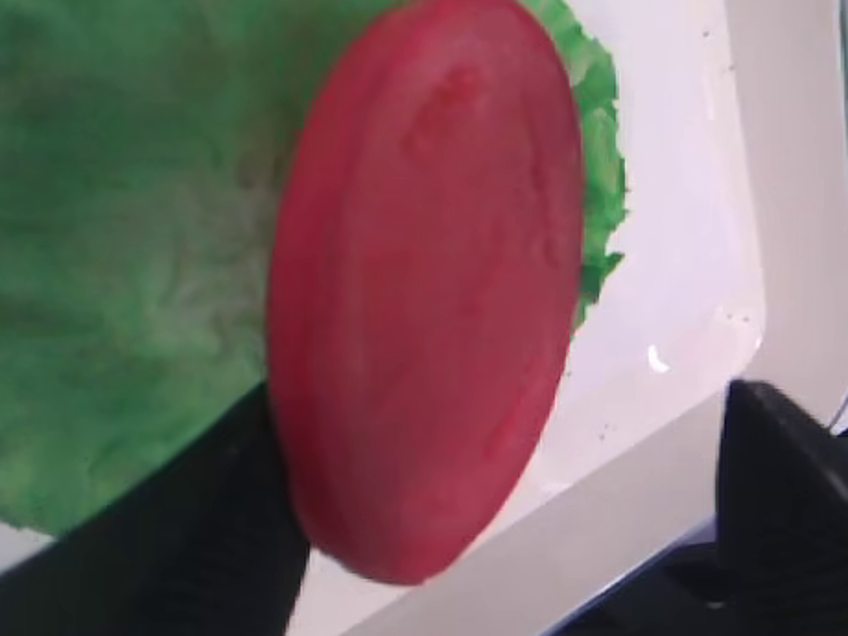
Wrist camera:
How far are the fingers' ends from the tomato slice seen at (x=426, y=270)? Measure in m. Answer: 0.025 metres
